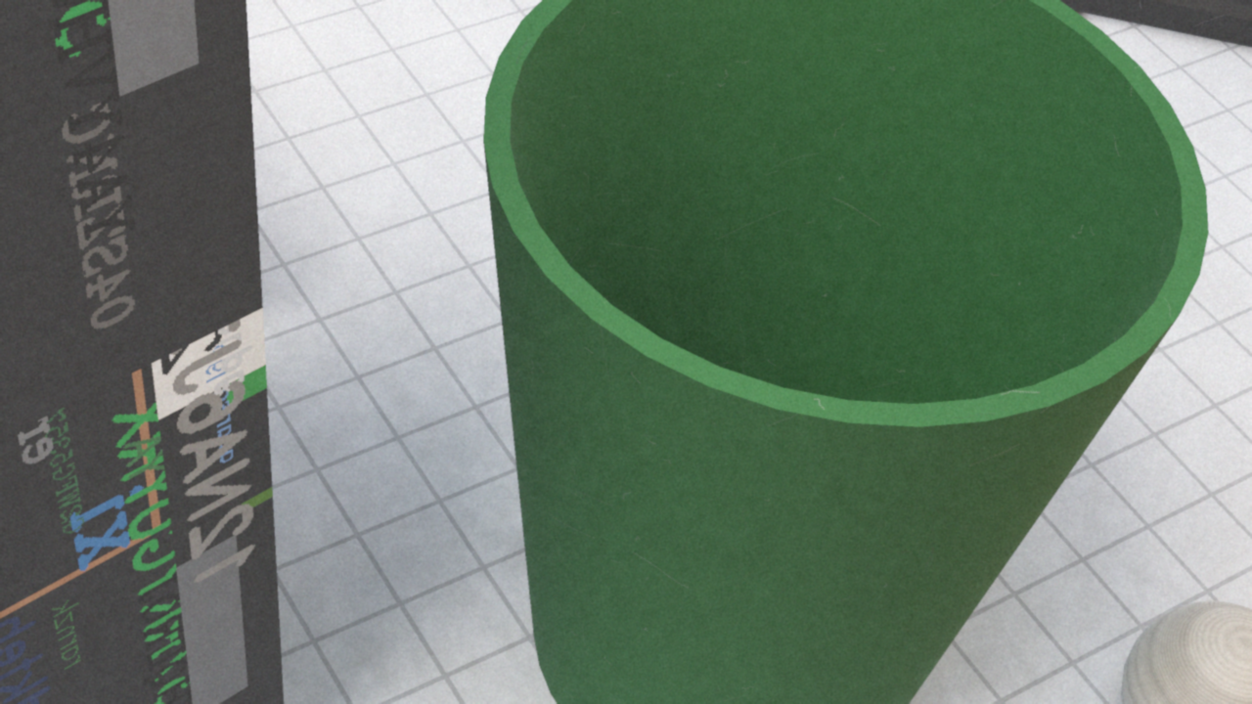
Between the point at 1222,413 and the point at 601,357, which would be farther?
the point at 1222,413

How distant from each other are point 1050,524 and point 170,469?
163 millimetres

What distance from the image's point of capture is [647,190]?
0.270 meters

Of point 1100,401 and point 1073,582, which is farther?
point 1073,582

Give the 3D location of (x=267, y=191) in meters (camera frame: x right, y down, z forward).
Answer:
(-0.065, -0.029, 0.353)

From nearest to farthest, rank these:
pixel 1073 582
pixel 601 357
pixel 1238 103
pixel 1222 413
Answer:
1. pixel 601 357
2. pixel 1073 582
3. pixel 1222 413
4. pixel 1238 103

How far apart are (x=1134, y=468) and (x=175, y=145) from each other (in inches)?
7.94

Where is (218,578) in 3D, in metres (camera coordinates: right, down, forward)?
(-0.048, 0.027, 0.232)

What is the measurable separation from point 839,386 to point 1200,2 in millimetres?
158

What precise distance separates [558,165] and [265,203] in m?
0.116

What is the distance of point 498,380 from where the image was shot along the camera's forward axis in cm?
32.9

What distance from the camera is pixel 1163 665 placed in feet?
0.915

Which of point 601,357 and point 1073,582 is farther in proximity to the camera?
point 1073,582

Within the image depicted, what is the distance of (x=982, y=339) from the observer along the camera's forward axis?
0.893ft

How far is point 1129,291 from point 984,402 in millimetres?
42

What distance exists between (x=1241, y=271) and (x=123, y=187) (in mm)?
247

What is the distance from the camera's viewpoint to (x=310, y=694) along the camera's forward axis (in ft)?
0.938

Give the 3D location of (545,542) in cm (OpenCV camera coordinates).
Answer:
(-1.1, 2.5, 25.4)

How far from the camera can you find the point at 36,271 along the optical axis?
17.8 cm

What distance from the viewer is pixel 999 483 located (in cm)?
21.3

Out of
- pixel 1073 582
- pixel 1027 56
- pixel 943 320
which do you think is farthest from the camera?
pixel 1073 582

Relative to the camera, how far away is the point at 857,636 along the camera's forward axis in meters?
0.238

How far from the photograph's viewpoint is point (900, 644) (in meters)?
0.245
